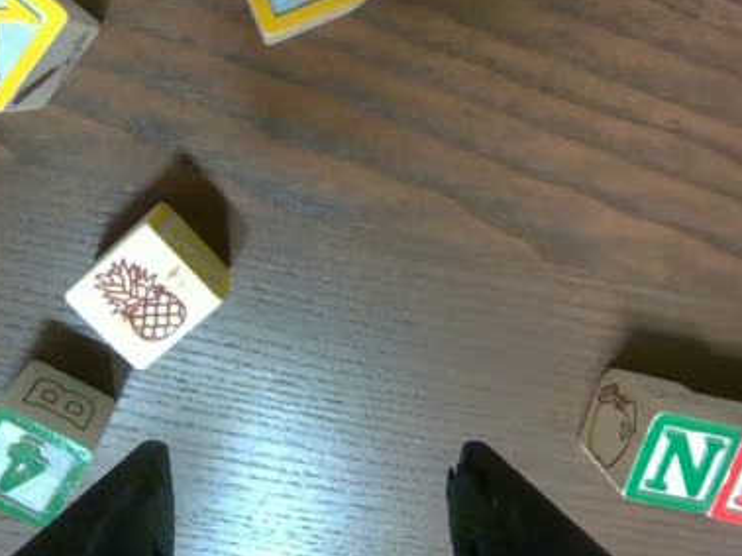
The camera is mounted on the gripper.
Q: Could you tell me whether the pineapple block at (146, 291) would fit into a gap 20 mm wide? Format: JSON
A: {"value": false}
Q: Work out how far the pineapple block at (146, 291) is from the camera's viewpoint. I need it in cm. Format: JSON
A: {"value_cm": 16.4}
